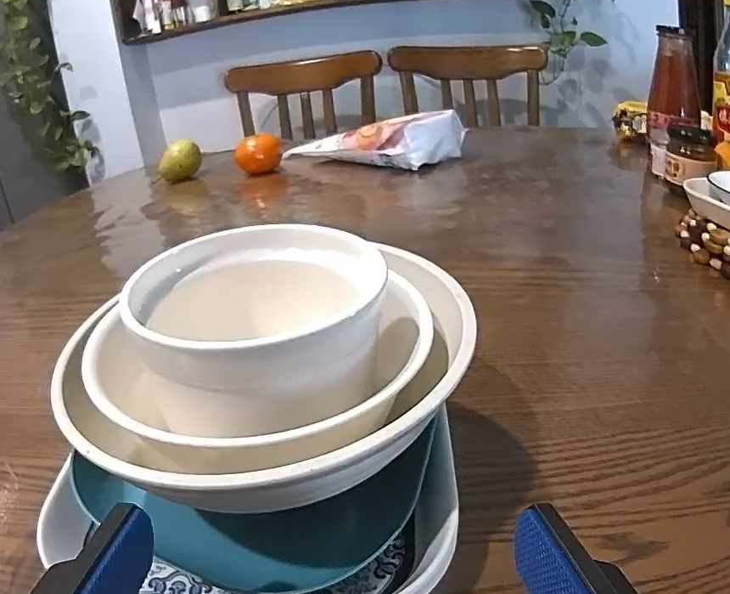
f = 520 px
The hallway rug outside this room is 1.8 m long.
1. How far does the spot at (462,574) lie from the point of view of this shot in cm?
15.0 cm
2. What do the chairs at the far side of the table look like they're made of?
They look like they're made of brown wood.
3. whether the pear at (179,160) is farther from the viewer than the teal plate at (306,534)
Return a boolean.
true
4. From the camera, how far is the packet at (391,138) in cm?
56.4 cm
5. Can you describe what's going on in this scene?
A stack of bowls and dishes sits on a dining table, with some fruit and a packet further back. Bottles and jars stand on the right, and two chairs are pulled up at the far side. Green leafy plants hang near the pale wall behind.
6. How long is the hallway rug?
1.8 m long.
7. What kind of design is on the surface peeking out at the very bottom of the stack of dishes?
It has a dark blue and white design of swirling, scroll-like shapes.
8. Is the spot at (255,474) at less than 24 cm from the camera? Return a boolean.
true
